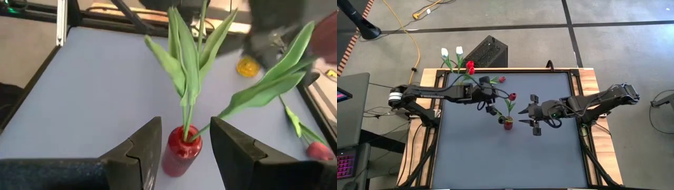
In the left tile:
* **forward gap from the gripper tips along the gripper's axis to the red vase at pixel 180,149 (cm):** 9.6
* **Wrist image vertical direction from the gripper's centerline for the red vase at pixel 180,149:** down
